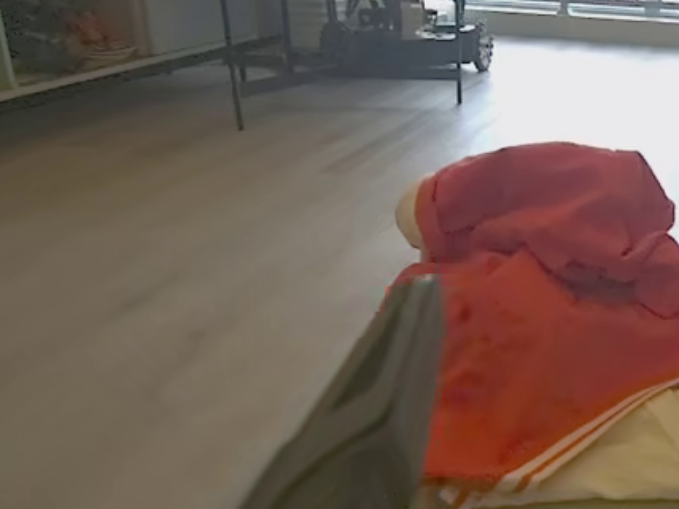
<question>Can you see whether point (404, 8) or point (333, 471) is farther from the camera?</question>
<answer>point (404, 8)</answer>
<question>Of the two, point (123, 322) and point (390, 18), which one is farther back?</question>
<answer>point (390, 18)</answer>
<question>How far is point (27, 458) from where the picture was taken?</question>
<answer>3.6 feet</answer>
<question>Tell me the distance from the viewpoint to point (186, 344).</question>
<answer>4.3 feet</answer>
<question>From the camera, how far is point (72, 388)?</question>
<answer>4.0 feet</answer>
